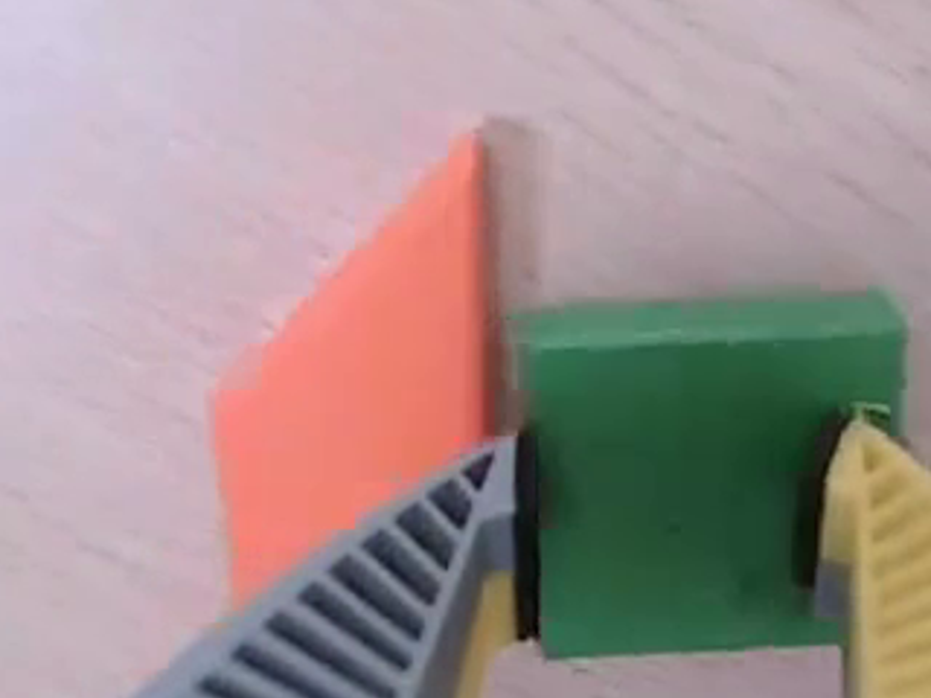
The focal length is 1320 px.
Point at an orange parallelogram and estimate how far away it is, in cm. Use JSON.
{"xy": [359, 399], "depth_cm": 12.0}
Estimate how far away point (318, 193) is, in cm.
11.9
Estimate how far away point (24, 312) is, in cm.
12.2
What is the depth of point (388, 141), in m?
0.12
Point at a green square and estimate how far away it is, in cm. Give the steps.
Location: (676, 414)
Edges: (707, 304), (722, 647)
Size in pixels = √((722 − 707)² + (647 − 304)²) = 343 px
Actual size ≈ 3.3 cm
Distance = focal length × actual size ÷ size in pixels = 1320 × 3.3 ÷ 343 = 12.7 cm
